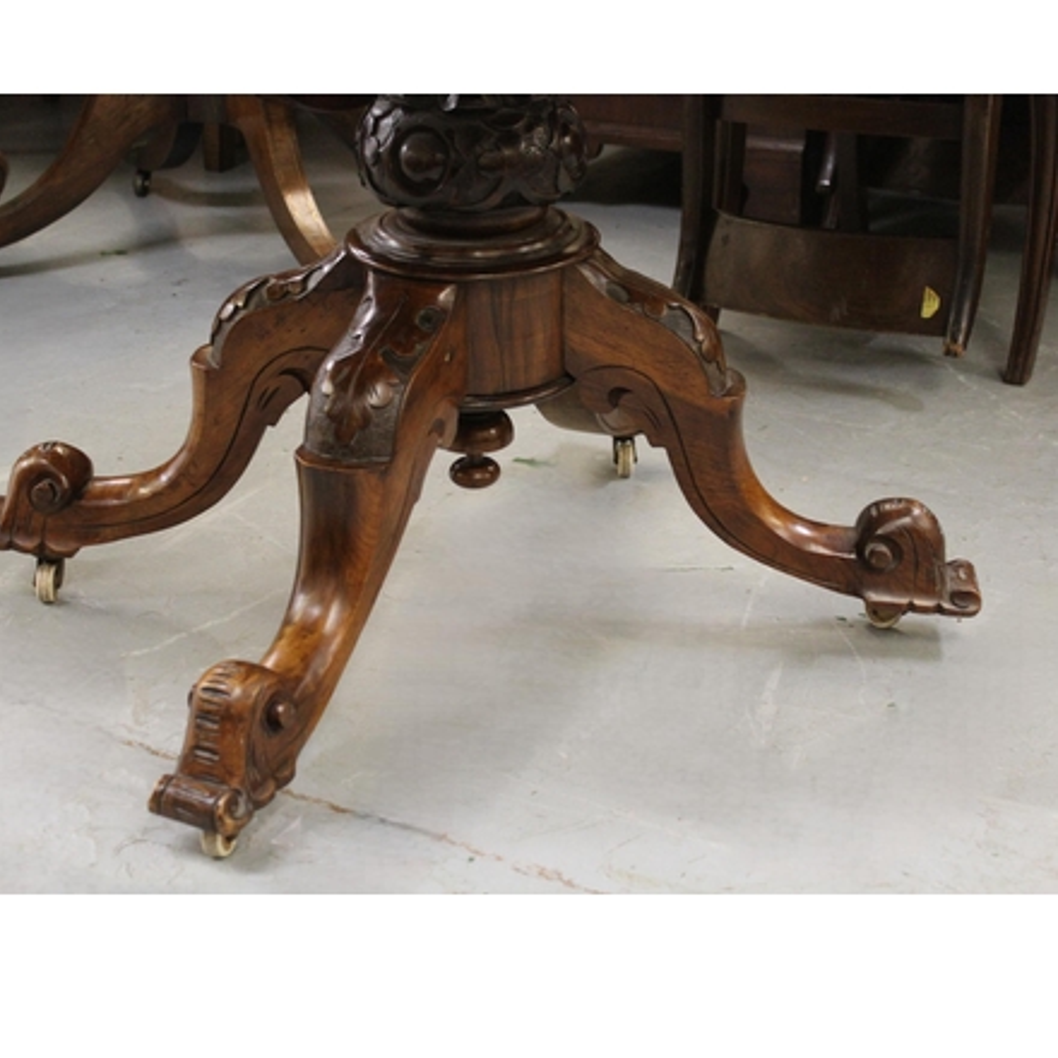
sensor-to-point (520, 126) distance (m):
1.9
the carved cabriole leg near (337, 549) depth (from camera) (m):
1.8
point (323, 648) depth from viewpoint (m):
1.8
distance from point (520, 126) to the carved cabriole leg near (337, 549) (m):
0.3
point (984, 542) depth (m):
2.2
